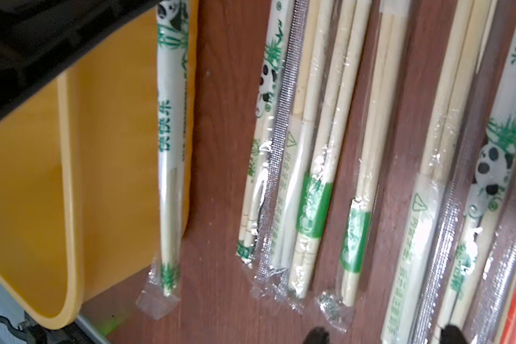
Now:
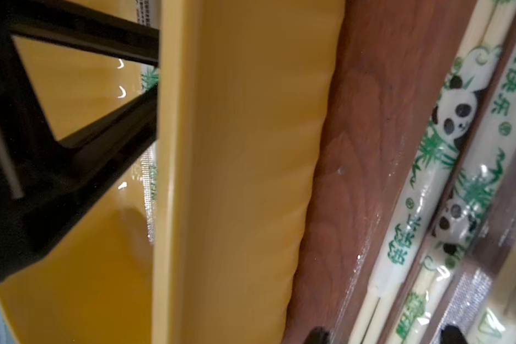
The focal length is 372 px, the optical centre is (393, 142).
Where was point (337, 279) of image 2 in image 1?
[213, 151]
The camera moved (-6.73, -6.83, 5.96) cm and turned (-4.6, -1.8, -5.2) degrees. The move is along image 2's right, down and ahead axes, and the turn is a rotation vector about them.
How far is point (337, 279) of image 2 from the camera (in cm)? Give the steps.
Match in image 1: (213, 151)
Lens distortion: small, but non-square pixels can throw off triangulation
Depth by eye ≈ 14.0 cm
